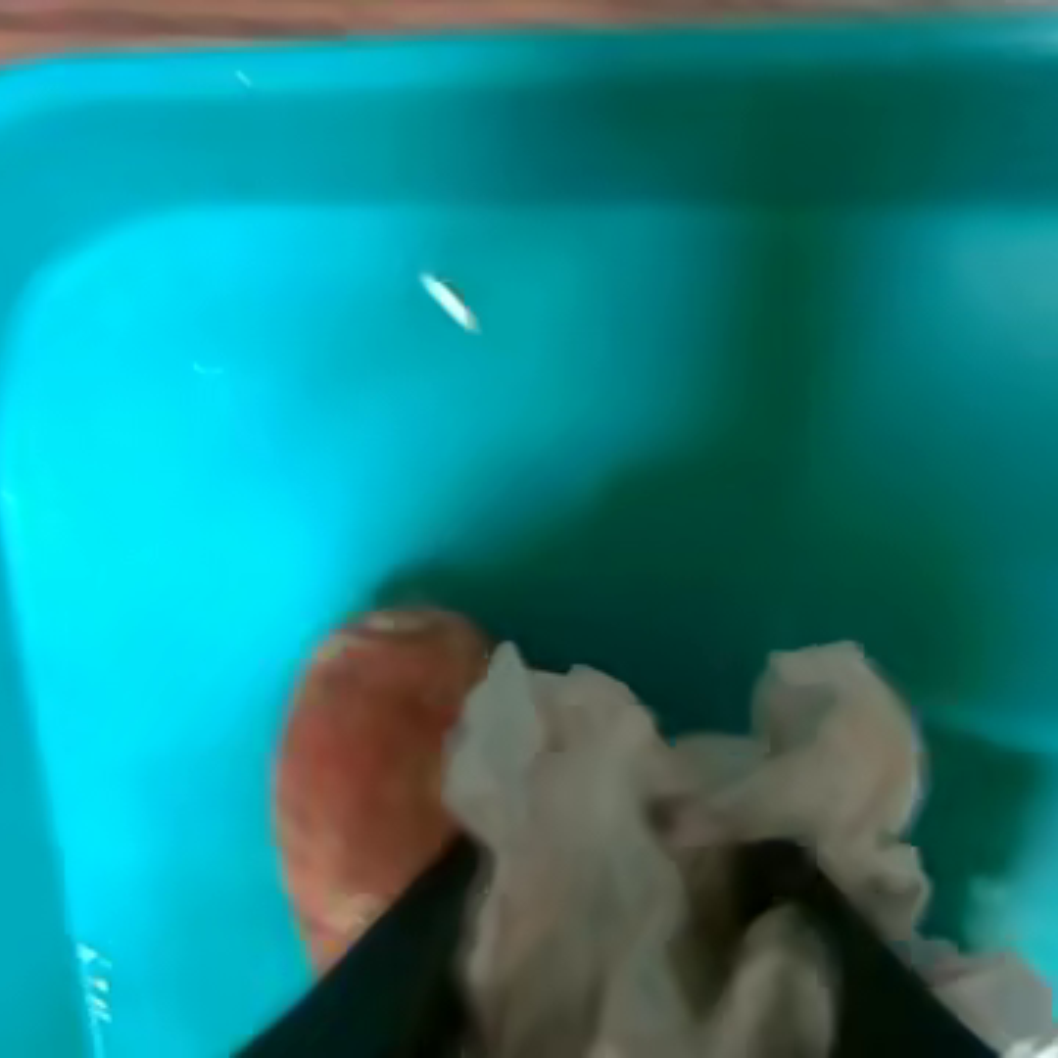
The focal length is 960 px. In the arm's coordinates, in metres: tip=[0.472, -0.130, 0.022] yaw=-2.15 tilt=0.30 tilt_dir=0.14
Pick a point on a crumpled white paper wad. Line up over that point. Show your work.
Crumpled white paper wad: pixel (689, 809)
Spot straight below the gripper: (621, 869)
Gap right in the picture ≈ 0.007 m
Gap up in the picture ≈ 0.011 m
Picture right, in the arm's axes = (cos(yaw), sin(yaw)) = (cos(-2.15), sin(-2.15)) = (-0.547, -0.837)
Picture up, in the arm's axes = (-sin(yaw), cos(yaw)) = (0.837, -0.547)
Move = gap right * picture right + gap up * picture up = 0.007 * (-0.547, -0.837) + 0.011 * (0.837, -0.547) = (0.005, -0.012) m
Goal = tip + move = (0.472, -0.130) + (0.005, -0.012) = (0.477, -0.142) m
Length of the move = sqrt(0.005^2 + (-0.012)^2) = 0.013 m
Already lined up (within 0.02 m)? 0.013 < 0.02, so yes
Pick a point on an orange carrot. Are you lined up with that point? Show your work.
Orange carrot: pixel (371, 771)
Spot straight below the gripper: (621, 869)
Gap right in the picture ≈ -0.027 m
Gap up in the picture ≈ 0.007 m
Picture right, in the arm's axes = (cos(yaw), sin(yaw)) = (cos(-2.15), sin(-2.15)) = (-0.547, -0.837)
Picture up, in the arm's axes = (-sin(yaw), cos(yaw)) = (0.837, -0.547)
Move = gap right * picture right + gap up * picture up = -0.027 * (-0.547, -0.837) + 0.007 * (0.837, -0.547) = (0.021, 0.019) m
Goal = tip + move = (0.472, -0.130) + (0.021, 0.019) = (0.493, -0.111) m
Length of the move = sqrt(0.021^2 + 0.019^2) = 0.028 m
Lined up (within 0.02 m)? 0.028 >= 0.02, so no
